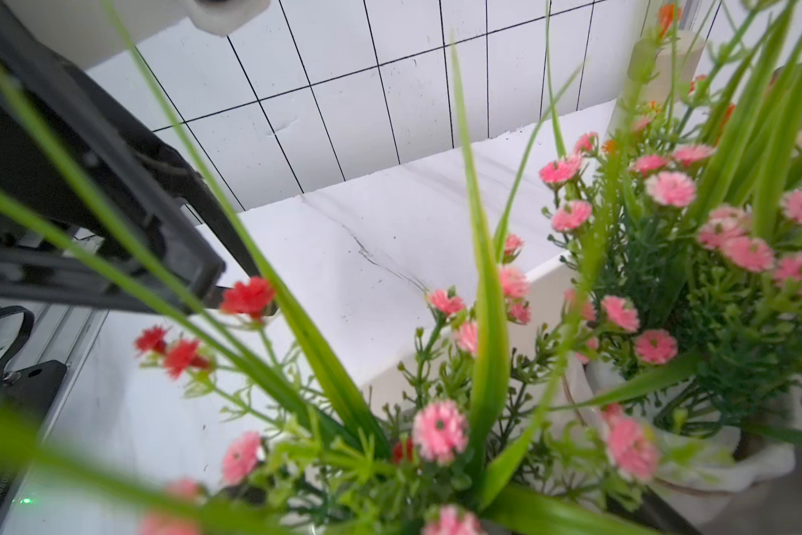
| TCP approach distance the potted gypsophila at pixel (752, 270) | 1.5 cm |
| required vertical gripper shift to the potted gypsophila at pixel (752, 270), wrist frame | 5.5 cm up |
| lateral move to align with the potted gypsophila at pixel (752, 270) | 7.9 cm to the right |
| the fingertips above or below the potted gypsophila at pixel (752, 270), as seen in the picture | below |
